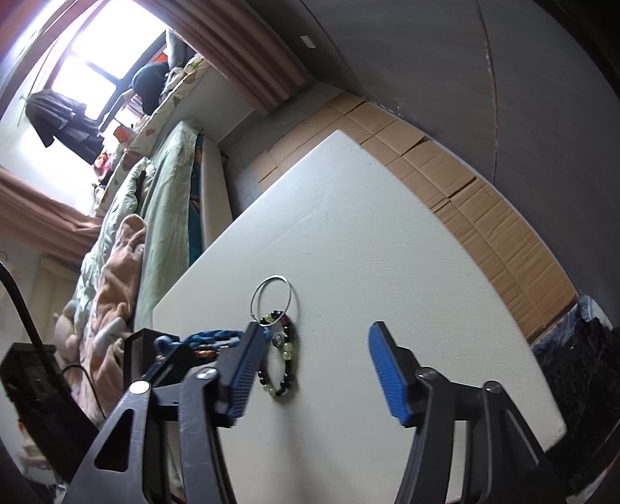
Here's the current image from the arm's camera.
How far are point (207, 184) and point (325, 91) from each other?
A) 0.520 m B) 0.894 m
B

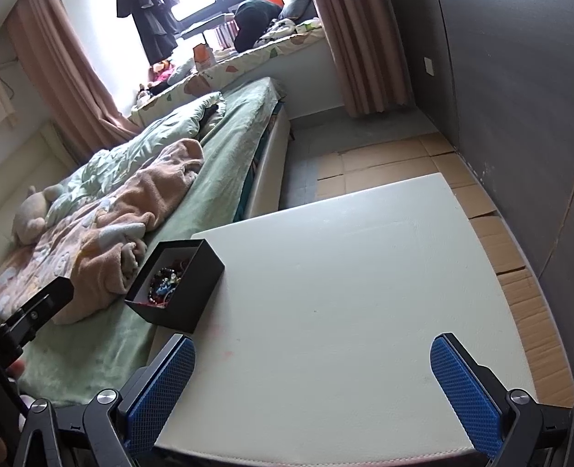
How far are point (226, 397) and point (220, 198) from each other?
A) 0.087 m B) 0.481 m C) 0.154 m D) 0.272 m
B

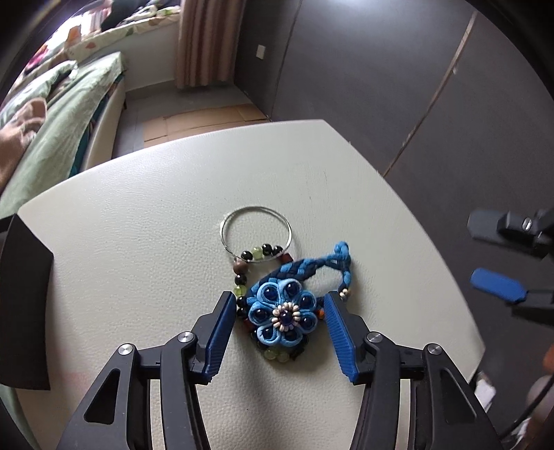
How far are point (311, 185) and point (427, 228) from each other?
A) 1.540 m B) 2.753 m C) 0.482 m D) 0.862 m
C

